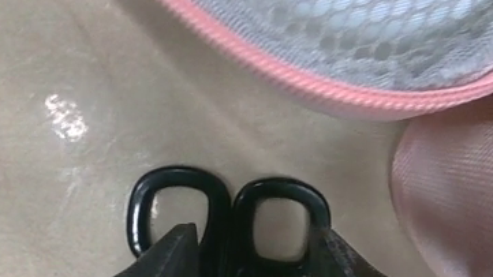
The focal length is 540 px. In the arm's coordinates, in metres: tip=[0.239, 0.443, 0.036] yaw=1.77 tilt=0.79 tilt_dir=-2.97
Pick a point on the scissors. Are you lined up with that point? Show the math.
Scissors: at (234, 272)
Going straight down, the gripper lands at: (252, 223)
Offset right in the picture ≈ -0.006 m
Offset up in the picture ≈ -0.016 m
Picture right, in the arm's axes = (cos(yaw), sin(yaw)) = (cos(1.77), sin(1.77)) = (-0.198, 0.980)
Picture up, in the arm's axes = (-sin(yaw), cos(yaw)) = (-0.980, -0.198)
Move = offset right × picture right + offset up × picture up = -0.006 × (-0.198, 0.980) + (-0.016) × (-0.980, -0.198) = (0.017, -0.003) m
New position = tip + move = (0.239, 0.443) + (0.017, -0.003) = (0.256, 0.440) m
Distance to move = √(0.017² + (-0.003)²) = 0.017 m
Lined up (within 0.02 m)? 0.017 < 0.02, so yes
